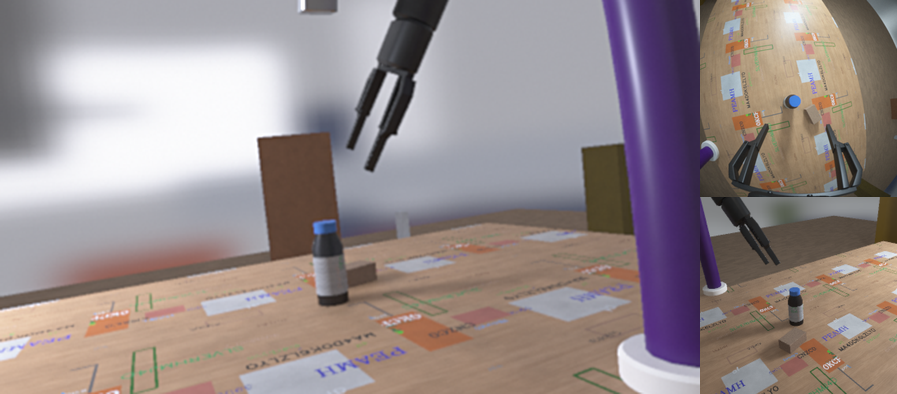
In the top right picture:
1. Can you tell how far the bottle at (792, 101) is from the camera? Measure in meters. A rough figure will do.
0.26 m
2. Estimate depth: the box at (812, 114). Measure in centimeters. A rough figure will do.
36 cm
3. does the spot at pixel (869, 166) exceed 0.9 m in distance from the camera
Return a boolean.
true
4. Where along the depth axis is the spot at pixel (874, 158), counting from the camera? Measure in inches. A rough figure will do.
52 in
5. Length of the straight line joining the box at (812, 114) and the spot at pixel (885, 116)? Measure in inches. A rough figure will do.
81 in
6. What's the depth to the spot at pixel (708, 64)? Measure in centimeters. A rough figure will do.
29 cm
